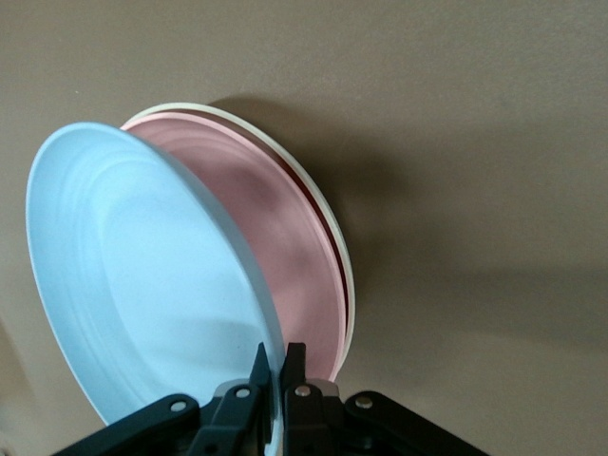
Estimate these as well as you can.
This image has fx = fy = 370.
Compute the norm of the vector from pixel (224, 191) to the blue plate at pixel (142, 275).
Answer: around 7.1 cm
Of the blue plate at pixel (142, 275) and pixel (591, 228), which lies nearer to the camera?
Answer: pixel (591, 228)
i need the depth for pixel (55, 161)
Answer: around 18.4 cm
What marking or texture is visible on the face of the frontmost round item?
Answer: It has faint, concentric curved ridges on its otherwise smooth surface.
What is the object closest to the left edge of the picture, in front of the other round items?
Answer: A light blue plate
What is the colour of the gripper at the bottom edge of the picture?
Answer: Black
